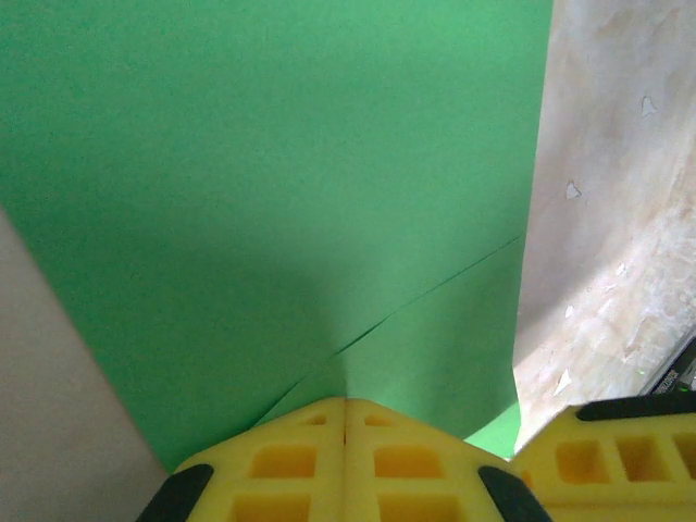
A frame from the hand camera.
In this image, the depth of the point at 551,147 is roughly 11.7 cm.
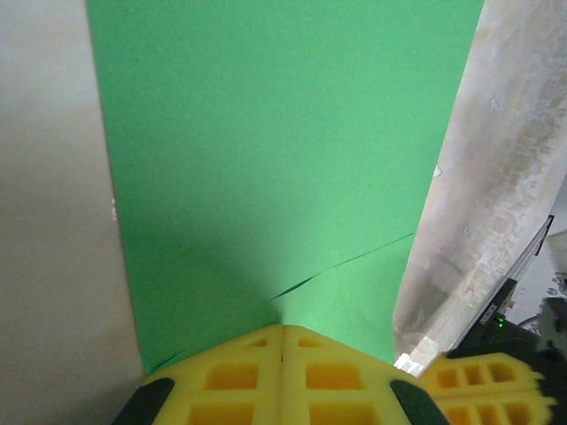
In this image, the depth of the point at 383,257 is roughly 12.5 cm.
